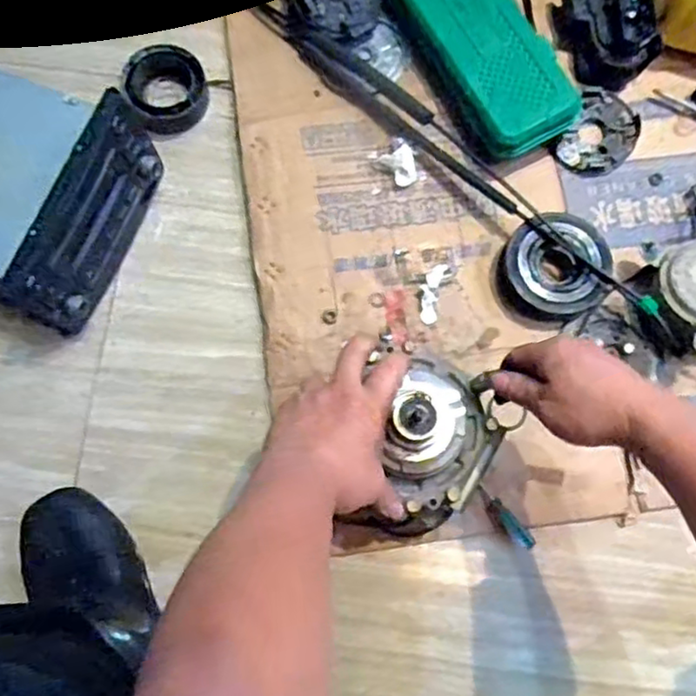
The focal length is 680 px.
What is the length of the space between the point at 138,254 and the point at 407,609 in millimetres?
447

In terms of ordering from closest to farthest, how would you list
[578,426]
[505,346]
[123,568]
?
1. [578,426]
2. [123,568]
3. [505,346]

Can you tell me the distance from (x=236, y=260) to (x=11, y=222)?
215 millimetres

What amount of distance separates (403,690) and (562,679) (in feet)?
0.484

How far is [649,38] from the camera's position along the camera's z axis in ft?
2.258

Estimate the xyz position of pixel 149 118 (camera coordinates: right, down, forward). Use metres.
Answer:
(-0.211, -0.243, 0.723)

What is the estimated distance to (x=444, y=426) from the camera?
526mm

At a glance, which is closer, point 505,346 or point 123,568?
point 123,568

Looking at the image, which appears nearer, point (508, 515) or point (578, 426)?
point (578, 426)

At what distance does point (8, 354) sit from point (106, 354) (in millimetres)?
98

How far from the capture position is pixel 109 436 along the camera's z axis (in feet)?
2.217

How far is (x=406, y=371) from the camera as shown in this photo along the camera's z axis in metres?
0.530

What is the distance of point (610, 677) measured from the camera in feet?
2.071

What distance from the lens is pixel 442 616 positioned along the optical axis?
635 mm

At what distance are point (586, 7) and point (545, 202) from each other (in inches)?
8.08

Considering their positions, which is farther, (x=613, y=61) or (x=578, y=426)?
(x=613, y=61)

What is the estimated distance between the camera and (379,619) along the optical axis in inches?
24.81

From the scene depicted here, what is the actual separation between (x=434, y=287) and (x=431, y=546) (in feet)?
0.830

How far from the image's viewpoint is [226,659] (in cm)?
24.5

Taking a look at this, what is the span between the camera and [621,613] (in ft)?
2.113

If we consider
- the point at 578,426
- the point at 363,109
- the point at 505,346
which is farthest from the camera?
the point at 363,109

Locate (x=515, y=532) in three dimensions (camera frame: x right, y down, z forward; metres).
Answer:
(0.158, 0.174, 0.642)

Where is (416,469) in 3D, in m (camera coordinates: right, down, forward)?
(0.052, 0.093, 0.519)
